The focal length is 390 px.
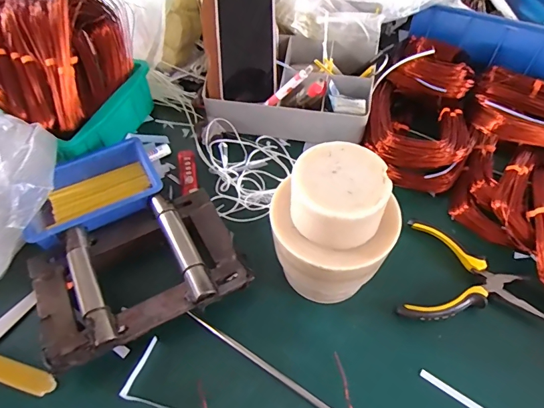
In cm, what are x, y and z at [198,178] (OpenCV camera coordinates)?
(-9.6, -3.4, 51.1)

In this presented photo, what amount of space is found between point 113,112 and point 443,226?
43.3 centimetres

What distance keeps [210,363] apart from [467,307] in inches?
10.17

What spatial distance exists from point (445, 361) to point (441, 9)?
524 millimetres

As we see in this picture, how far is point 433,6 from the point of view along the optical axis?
24.03 inches

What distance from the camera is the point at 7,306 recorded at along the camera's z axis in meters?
0.403

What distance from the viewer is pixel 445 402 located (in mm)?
348

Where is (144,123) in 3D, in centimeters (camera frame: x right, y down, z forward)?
(-19.0, -12.0, 58.3)

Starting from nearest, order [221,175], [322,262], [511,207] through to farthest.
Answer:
[322,262], [511,207], [221,175]

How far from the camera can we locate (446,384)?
357 millimetres

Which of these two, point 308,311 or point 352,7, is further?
point 352,7

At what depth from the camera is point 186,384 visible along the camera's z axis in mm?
360

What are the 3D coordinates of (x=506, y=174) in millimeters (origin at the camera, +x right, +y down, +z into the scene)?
(274, -34, 456)

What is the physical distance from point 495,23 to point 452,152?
280mm

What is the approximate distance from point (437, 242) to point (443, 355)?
12.4 centimetres

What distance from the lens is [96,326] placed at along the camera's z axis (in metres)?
0.342

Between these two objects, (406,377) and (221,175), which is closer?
(406,377)

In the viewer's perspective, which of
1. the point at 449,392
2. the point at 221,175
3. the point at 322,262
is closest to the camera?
the point at 322,262

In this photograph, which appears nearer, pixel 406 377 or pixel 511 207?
pixel 406 377

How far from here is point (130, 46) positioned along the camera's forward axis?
543mm

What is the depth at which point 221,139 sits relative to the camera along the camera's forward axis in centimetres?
53.4

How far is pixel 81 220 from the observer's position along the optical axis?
0.411 metres

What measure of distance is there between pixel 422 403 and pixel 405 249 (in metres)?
0.157
